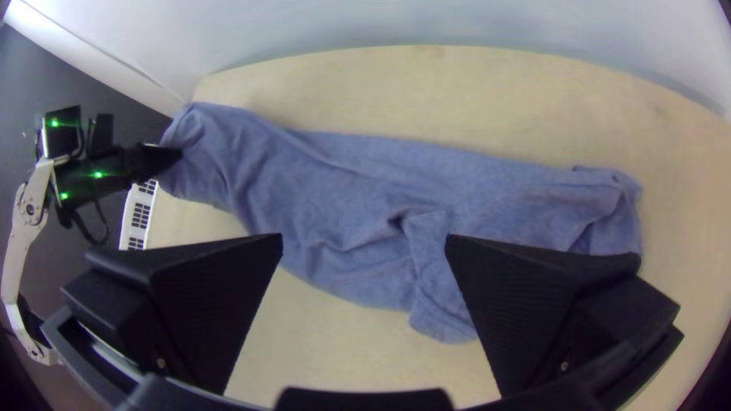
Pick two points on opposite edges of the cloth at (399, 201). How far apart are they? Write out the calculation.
Physical size ≈ 16.4 cm
Edges: (382, 307), (410, 141)
Size in pixels = √((410 − 382)² + (307 − 141)²) = 168 px
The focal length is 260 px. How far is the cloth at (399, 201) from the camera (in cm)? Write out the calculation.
Distance = focal length × physical size ÷ size in pixels = 260 × 16.4 ÷ 168 = 25.4 cm
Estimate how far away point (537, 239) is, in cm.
18.6
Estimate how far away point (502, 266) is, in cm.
6.5
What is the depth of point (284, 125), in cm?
35.5
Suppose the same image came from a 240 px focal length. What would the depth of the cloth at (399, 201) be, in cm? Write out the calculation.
Distance = focal length × physical size ÷ size in pixels = 240 × 16.4 ÷ 168 = 23.4 cm
